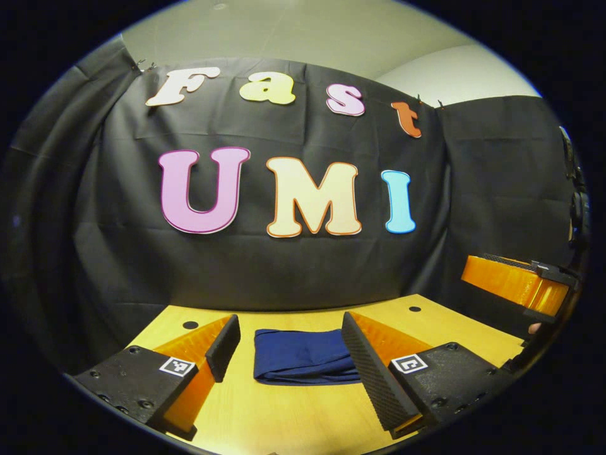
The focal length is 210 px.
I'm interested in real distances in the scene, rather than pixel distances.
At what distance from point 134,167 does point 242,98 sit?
0.473 metres

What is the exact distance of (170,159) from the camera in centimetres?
52.1

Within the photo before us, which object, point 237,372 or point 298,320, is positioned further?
point 298,320

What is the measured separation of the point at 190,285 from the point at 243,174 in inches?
18.65

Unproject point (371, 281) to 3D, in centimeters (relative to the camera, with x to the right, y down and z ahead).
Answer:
(28.7, 25.2, 77.8)

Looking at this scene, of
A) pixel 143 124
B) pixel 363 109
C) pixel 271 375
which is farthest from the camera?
pixel 363 109

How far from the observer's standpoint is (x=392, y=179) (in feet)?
2.533

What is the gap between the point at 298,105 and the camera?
0.644 metres

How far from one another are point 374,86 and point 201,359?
1.219 meters

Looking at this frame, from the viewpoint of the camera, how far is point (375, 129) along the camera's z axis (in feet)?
2.484

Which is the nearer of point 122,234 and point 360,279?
point 122,234

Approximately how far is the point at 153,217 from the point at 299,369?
25.84 inches

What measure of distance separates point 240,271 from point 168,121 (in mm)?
659

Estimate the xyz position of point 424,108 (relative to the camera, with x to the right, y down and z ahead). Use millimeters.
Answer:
(770, -834, 871)

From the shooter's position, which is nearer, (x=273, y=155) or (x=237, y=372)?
(x=237, y=372)

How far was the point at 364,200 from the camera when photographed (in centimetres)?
74.2

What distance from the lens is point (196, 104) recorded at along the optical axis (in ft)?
1.710

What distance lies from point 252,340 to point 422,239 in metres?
0.878

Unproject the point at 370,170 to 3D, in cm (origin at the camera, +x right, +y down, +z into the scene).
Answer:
(27.4, -25.9, 75.0)

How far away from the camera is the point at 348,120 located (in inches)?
27.97

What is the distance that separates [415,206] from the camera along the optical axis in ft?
2.713

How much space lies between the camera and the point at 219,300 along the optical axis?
63.9 cm

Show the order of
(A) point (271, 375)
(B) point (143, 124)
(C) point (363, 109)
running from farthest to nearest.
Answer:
(C) point (363, 109)
(B) point (143, 124)
(A) point (271, 375)
